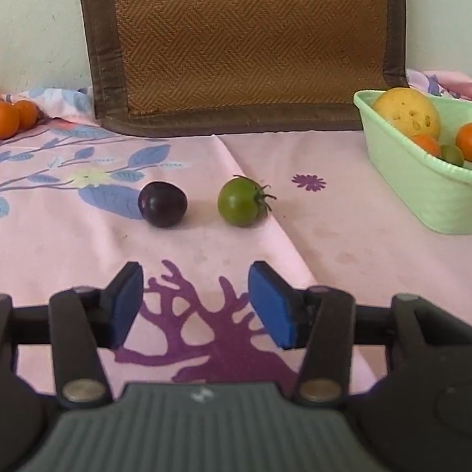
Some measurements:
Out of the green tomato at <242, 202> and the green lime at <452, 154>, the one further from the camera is the green lime.
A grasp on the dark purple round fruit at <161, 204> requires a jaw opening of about 2.8 cm.
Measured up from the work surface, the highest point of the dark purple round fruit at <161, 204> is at 2.3 cm.
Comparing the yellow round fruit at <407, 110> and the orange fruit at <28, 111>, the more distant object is the orange fruit.
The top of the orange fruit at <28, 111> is 1.9 cm above the work surface.
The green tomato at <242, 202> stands 2.6 cm high.
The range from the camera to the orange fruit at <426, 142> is 25.6 cm.
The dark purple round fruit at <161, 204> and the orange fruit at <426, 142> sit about 19.2 cm from each other.
